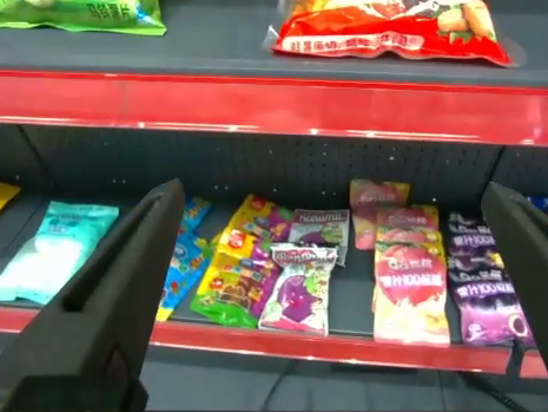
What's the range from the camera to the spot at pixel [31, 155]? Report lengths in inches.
The depth is 32.0 inches.
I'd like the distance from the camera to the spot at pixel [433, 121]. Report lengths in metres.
It's 0.273 metres away.
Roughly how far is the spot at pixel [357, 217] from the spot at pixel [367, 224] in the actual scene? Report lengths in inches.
approx 1.1 inches
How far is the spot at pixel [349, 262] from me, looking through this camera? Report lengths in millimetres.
It's roughly 660 millimetres from the lens.
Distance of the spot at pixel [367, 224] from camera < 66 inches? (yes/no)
yes
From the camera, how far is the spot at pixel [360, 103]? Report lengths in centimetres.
The camera is 27.8 centimetres from the spot at pixel [360, 103].
